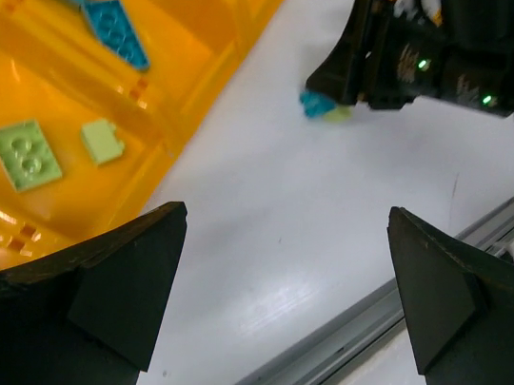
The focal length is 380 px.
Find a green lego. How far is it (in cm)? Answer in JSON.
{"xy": [28, 159], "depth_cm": 27.3}
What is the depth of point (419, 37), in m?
0.315
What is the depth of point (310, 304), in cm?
41.5
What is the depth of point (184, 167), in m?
0.358
